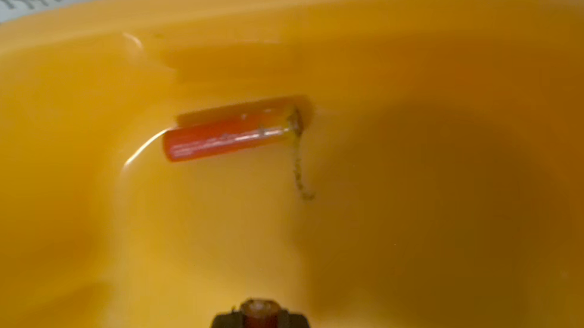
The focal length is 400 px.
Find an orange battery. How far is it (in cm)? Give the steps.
Location: (254, 128)
Endpoints: (163, 148), (300, 117)
Size in pixels = √((300 - 163)² + (148 - 117)²) = 140 px
Physical size ≈ 4.4 cm
Distance = focal length × physical size / size in pixels = 400 × 4.4 / 140 = 12.6 cm
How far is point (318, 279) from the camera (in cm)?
11.9
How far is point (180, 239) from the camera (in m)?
0.132
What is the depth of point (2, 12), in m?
0.167
